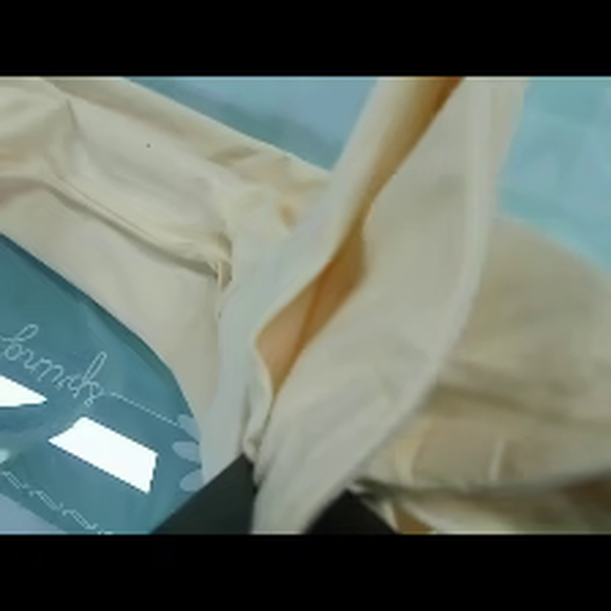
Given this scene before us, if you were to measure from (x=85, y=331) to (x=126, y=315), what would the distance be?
0.042 m

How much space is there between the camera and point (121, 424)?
477 mm

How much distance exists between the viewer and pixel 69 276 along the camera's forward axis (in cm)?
47.1

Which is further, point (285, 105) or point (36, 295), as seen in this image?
point (36, 295)

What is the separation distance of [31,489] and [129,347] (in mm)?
167

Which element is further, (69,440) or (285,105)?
(69,440)

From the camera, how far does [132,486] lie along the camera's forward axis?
1.588 feet

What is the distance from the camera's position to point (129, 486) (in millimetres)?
485

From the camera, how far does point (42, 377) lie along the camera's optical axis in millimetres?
498

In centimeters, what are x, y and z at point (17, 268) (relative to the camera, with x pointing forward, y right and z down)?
(48.9, -19.3, -5.5)

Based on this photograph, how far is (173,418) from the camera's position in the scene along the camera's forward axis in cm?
45.8

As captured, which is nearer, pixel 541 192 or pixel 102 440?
pixel 541 192

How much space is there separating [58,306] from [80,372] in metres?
0.053

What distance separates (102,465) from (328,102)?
12.45 inches

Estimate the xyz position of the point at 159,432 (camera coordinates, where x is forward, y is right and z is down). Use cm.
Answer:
(46.4, -7.9, 6.9)

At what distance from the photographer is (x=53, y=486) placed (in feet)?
1.694

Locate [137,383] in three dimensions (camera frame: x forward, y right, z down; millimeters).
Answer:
(465, -95, 32)

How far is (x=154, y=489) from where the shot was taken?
0.476 meters

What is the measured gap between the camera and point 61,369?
49.0 centimetres

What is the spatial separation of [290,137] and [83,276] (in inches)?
7.45

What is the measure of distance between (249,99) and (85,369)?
233mm
